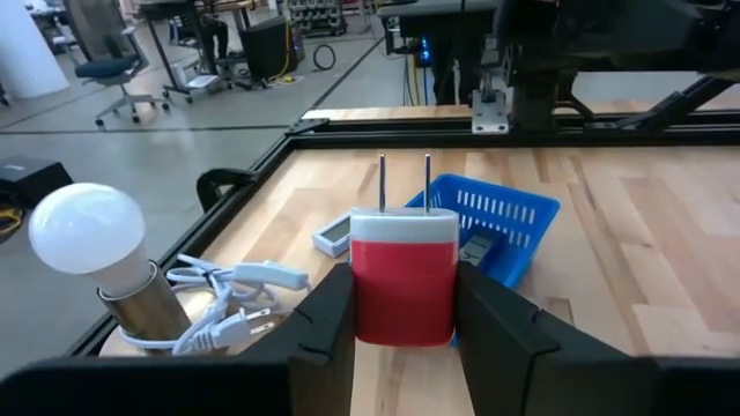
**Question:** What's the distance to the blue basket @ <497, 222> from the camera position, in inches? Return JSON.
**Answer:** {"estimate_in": 13.7}

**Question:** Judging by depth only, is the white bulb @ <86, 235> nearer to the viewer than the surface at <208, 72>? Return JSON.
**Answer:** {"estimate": true}

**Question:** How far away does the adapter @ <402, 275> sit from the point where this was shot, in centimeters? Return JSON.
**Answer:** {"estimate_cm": 9.1}

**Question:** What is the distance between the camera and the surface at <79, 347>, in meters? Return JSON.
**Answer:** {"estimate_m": 0.291}

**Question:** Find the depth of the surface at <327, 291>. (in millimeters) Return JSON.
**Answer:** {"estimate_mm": 84}

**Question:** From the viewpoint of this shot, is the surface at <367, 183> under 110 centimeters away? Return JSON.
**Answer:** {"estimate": true}

